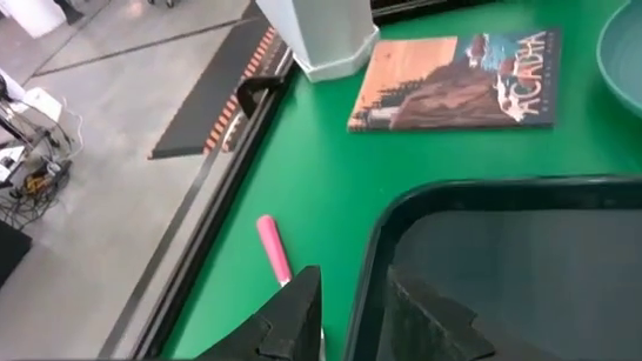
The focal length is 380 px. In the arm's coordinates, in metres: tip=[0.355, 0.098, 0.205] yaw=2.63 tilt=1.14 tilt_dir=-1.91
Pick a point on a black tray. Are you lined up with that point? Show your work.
Black tray: pixel (554, 254)
Spot straight below the gripper: below the picture
Offset right in the picture ≈ 0.109 m
Offset up in the picture ≈ 0.113 m
Picture right, in the arm's axes = (cos(yaw), sin(yaw)) = (cos(2.63), sin(2.63)) = (-0.872, 0.490)
Picture up, in the arm's axes = (-sin(yaw), cos(yaw)) = (-0.490, -0.872)
Move = offset right · picture right + offset up · picture up = 0.109 · (-0.872, 0.490) + 0.113 · (-0.490, -0.872) = (-0.150, -0.045) m
Target = tip + move = (0.355, 0.098) + (-0.150, -0.045) = (0.205, 0.053) m
Distance to move = √((-0.150)² + (-0.045)²) = 0.157 m
Lined up (within 0.02 m)? 0.157 ≥ 0.02, so no
